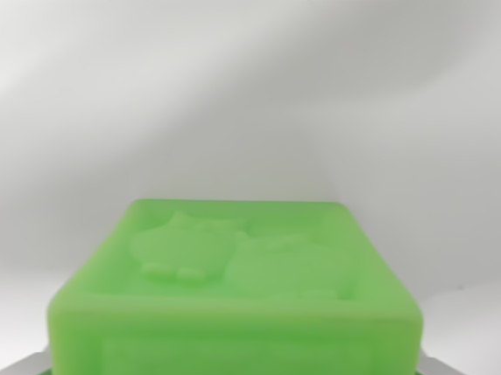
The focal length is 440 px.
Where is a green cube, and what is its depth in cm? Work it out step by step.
Pixel: (215, 309)
Edges: (49, 309), (418, 309)
Size in the image = 418 - 49 = 369 px
Physical size ≈ 5.8 cm
Depth = focal length * physical size / size in the image = 440 * 5.8 / 369 = 6.9 cm
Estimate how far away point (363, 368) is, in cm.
7.2
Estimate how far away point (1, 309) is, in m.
0.124
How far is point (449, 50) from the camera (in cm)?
10.2
